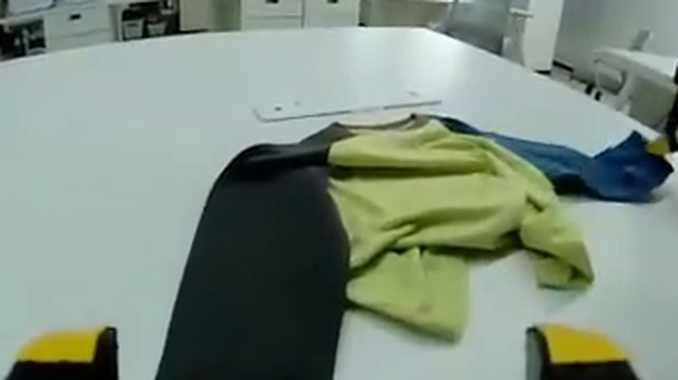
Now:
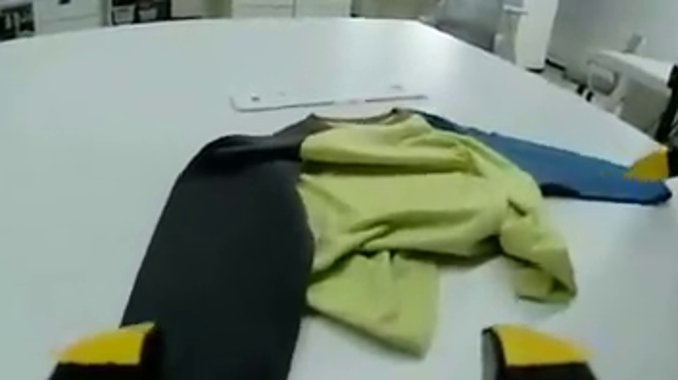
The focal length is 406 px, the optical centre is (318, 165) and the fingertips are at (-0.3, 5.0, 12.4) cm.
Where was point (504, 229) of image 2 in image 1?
[524, 224]
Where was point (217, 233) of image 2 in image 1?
[256, 236]
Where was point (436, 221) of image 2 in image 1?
[461, 218]
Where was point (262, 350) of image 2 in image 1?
[305, 344]
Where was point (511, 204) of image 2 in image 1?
[529, 200]
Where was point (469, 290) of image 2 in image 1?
[496, 281]
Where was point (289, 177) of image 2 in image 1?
[320, 182]
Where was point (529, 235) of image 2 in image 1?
[547, 228]
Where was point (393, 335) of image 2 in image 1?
[429, 323]
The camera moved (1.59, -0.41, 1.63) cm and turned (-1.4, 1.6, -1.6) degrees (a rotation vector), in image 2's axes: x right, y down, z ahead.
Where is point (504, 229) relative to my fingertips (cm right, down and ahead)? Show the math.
Match in image 1: (524, 224)
Lens distortion: too large to triangulate
Depth by eye ≈ 29.2 cm
Right of the camera ≈ 14.6 cm
Down from the camera ≈ 5.0 cm
Offset = (right, down, depth) - fingertips = (14.6, 5.0, 29.2) - (-0.3, 5.0, 12.4) = (14.9, 0.0, 16.8) cm
Between the fingers? no
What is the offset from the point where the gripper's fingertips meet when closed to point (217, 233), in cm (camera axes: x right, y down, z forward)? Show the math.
Match in image 1: (256, 236)
Lens distortion: small
Corrected for the turn = (256, 236) rotated by (1.4, -1.6, 1.6) degrees = (243, 224)
Shift in x = 243 - 217 = 26 px
Pixels from centre = 243 - 318 = -75 px
Depth = (focal length * move right - pixels from centre * move ahead) / shift = (406 * 1.59 - (-75) * 1.63) / 26 = (645.54 - (-122.25)) / 26 = 767.79 / 26 = 29.5 cm
Right of the camera ≈ -7.5 cm
Down from the camera ≈ 5.1 cm
Offset = (right, down, depth) - fingertips = (-7.5, 5.1, 29.5) - (-0.3, 5.0, 12.4) = (-7.2, 0.1, 17.1) cm
Between the fingers? no
